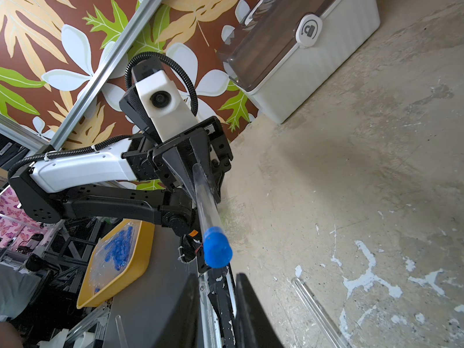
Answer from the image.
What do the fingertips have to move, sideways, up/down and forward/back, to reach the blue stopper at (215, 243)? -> left 0.1 cm, up 0.6 cm, forward 1.9 cm
